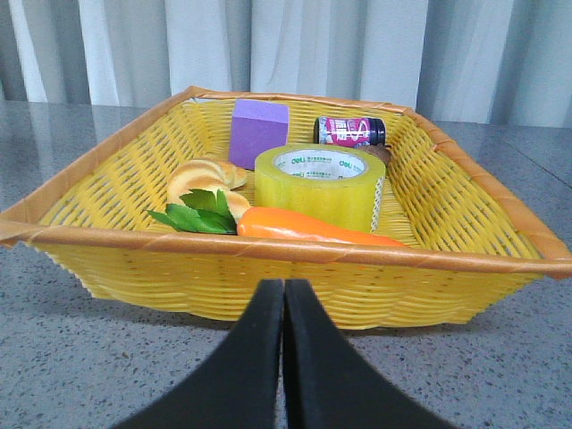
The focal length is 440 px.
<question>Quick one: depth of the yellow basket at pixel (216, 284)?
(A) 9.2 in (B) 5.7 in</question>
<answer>A</answer>
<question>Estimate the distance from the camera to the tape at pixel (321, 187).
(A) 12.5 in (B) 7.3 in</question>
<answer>A</answer>
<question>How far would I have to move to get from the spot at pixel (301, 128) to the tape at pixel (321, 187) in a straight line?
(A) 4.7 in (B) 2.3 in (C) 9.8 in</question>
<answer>C</answer>
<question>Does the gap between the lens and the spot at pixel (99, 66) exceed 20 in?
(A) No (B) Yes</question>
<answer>B</answer>
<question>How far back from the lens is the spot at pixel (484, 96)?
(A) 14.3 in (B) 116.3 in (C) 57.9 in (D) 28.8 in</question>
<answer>D</answer>
